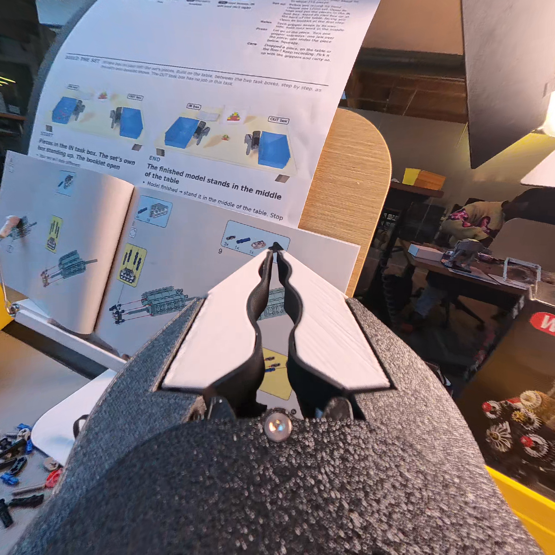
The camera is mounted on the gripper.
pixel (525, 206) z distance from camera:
1224 millimeters
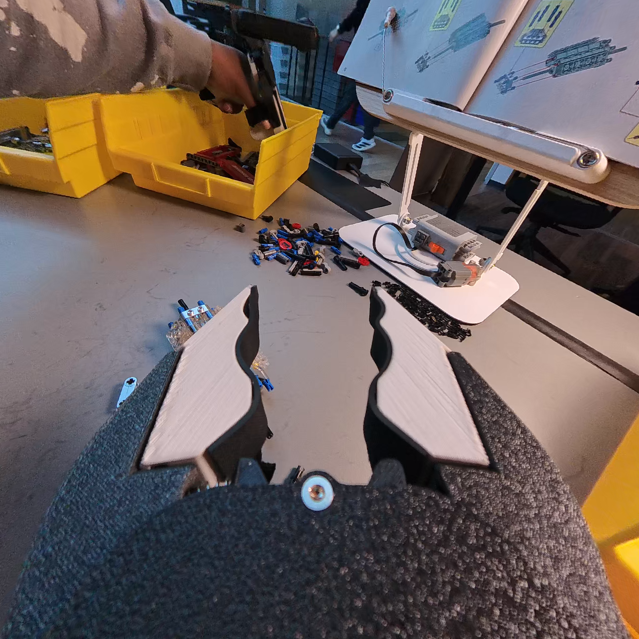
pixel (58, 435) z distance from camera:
164 millimeters
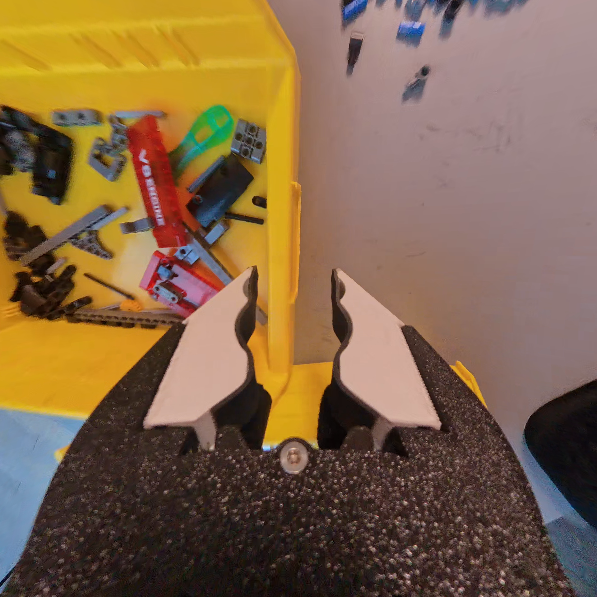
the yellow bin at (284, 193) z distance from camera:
153 millimeters
